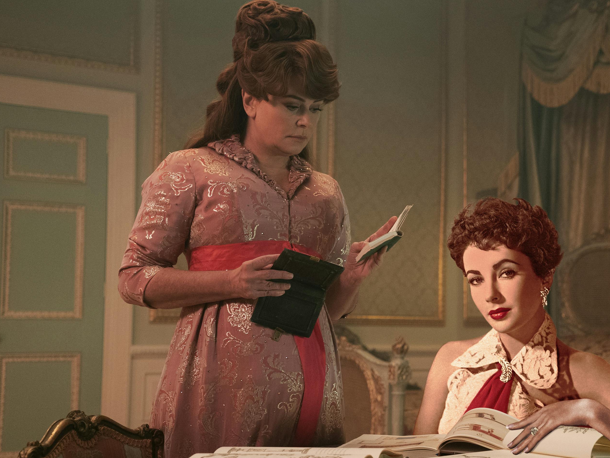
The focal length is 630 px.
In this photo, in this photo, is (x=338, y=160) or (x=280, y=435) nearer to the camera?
(x=280, y=435)

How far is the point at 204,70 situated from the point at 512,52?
2693 millimetres

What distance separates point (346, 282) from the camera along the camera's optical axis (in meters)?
1.41

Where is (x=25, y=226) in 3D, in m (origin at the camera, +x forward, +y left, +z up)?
(4.00, 1.78, 0.02)

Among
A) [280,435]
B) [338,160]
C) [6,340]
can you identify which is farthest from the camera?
[338,160]

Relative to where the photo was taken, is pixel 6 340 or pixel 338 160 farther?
pixel 338 160

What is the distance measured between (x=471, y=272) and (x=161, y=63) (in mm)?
3522

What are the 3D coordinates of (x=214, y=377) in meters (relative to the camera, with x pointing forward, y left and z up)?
(1.24, 0.18, -0.29)

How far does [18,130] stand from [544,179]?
359 cm

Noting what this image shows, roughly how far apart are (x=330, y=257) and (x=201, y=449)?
1.73 feet

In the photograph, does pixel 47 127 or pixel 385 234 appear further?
pixel 47 127

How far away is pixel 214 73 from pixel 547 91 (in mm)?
2369

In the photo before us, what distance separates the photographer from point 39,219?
403cm

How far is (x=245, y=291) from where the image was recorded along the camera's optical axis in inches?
46.2

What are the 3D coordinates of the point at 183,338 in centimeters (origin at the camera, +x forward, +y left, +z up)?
(129, 25, -22)

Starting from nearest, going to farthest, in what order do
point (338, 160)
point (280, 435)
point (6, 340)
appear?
point (280, 435) → point (6, 340) → point (338, 160)

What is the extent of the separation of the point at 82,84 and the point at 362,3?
7.48ft

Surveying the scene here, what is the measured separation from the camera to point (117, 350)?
4.11 metres

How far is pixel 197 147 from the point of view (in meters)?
1.49

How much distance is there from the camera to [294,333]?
4.20 feet

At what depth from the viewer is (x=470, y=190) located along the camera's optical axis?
520cm

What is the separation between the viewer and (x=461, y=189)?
5.20 metres

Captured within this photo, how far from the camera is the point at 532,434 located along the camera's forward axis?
104 centimetres
